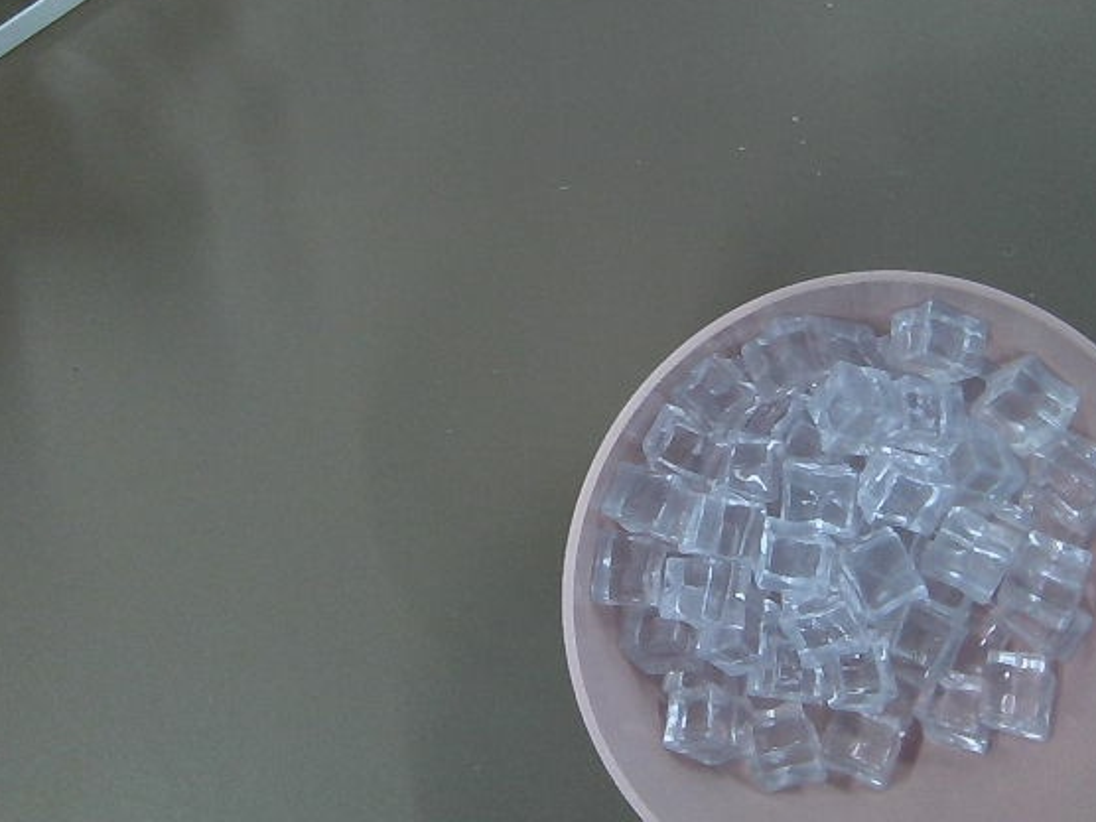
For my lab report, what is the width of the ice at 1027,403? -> 2.9cm
